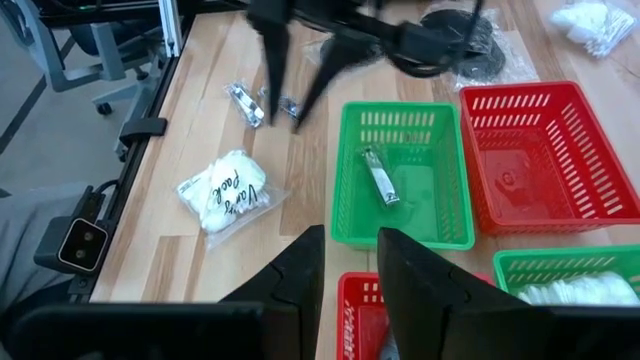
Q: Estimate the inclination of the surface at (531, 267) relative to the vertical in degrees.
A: About 14 deg.
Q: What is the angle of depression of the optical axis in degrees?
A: About 59 deg.
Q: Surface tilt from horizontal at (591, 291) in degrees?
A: About 19 deg.
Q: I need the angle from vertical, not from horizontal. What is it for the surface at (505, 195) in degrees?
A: About 89 deg.
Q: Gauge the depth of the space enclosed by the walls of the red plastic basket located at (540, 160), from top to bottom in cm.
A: About 5.8 cm.
